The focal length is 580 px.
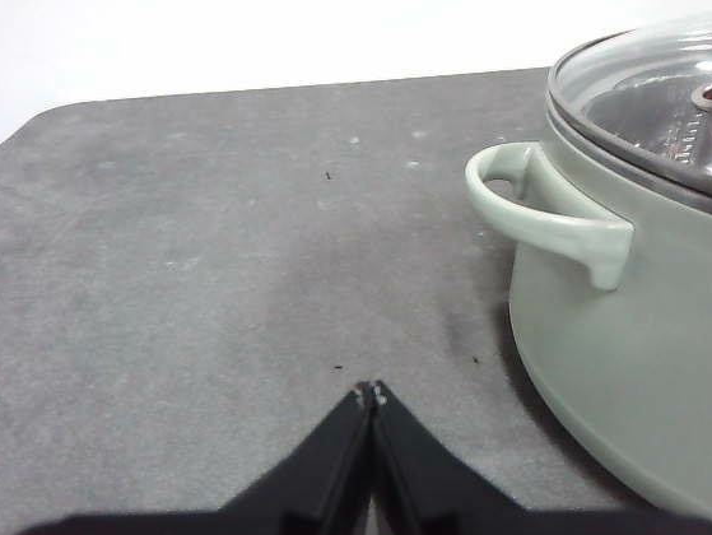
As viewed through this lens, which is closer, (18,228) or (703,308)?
(703,308)

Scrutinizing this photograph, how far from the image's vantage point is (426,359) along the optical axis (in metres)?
0.31

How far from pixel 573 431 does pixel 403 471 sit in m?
0.17

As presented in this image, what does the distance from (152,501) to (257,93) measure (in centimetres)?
58.3

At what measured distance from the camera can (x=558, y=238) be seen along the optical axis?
0.18 m

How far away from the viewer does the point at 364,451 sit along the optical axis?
0.11 meters

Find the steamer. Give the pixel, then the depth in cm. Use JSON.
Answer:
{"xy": [640, 347], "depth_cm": 18.7}

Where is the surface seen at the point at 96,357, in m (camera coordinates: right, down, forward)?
(-0.145, 0.050, 0.328)

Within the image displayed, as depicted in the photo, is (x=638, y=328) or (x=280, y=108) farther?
(x=280, y=108)

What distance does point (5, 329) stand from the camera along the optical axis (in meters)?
0.35

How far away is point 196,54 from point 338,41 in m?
0.17

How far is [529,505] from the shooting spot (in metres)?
0.23

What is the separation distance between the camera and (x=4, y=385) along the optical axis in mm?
313

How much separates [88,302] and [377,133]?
0.33 metres

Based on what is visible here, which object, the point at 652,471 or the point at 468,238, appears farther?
the point at 468,238

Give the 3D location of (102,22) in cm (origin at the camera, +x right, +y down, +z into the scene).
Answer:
(-29.5, -28.6, 69.4)

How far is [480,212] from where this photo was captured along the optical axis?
0.653 ft

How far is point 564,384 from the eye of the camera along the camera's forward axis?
230mm
